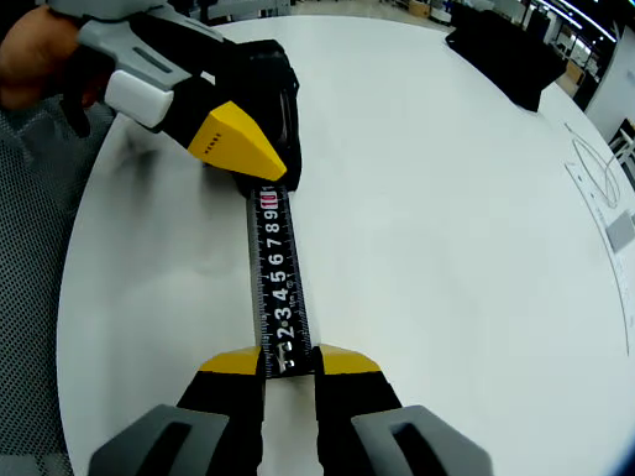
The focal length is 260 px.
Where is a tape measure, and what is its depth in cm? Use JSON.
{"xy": [278, 303], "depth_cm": 12.3}
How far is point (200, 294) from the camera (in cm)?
14.1
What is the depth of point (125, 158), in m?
0.20
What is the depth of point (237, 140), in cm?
11.7
